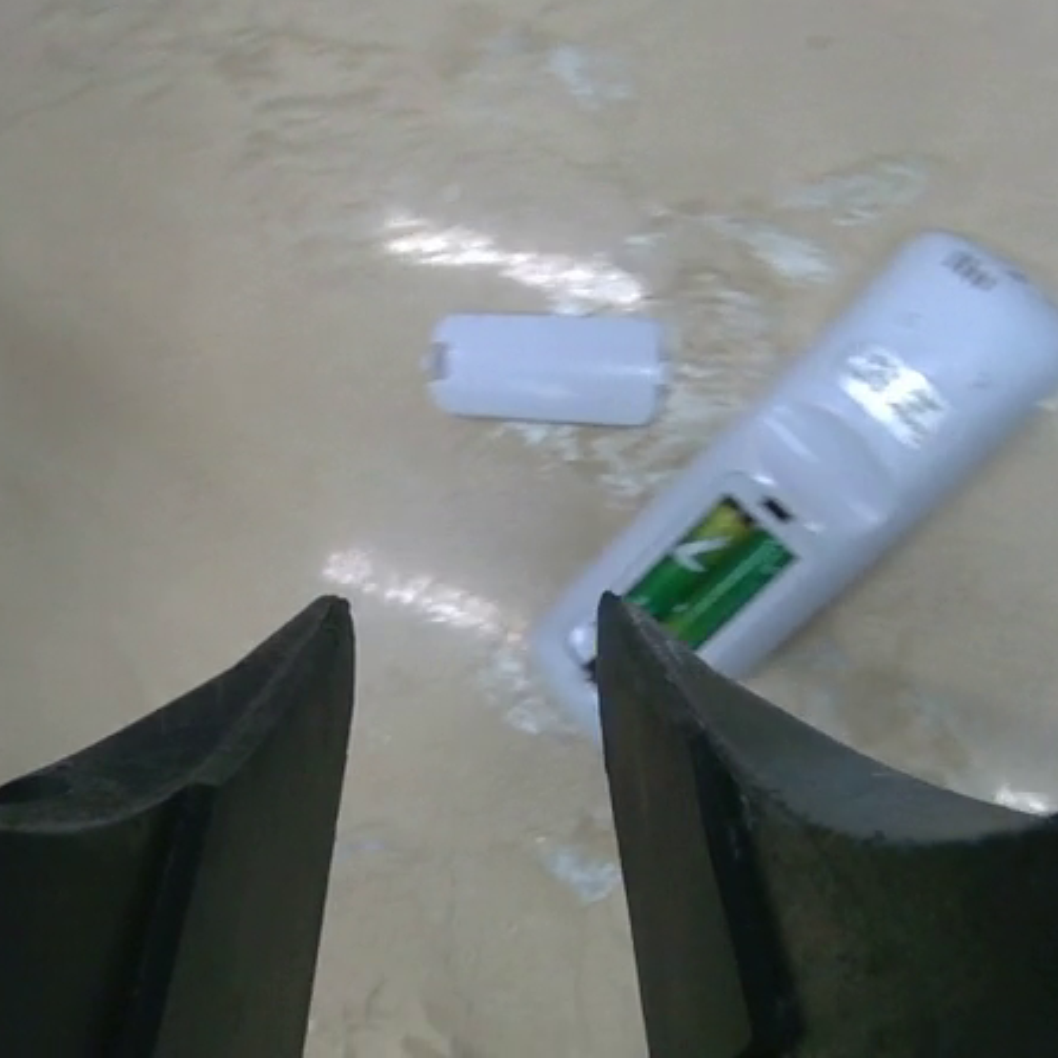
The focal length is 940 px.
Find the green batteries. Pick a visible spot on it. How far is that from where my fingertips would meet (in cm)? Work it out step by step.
Where the fingertips would meet: at (470, 615), depth: about 14.9 cm
Green batteries: at (717, 565), depth: about 21.4 cm
Forward = object depth - fingertip depth = 21.4 - 14.9 = 6.5 cm
Right of the fingertips: about 5.6 cm
Down from the fingertips: about -0.4 cm
Total distance = sqrt(forward^2 + right^2 + down^2) = sqrt(6.5^2 + 5.6^2 + (-0.4)^2) = 8.6 cm
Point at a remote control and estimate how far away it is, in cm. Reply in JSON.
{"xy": [836, 461], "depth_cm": 20.4}
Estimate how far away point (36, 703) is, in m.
0.318
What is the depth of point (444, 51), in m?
0.253
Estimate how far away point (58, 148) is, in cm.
30.2
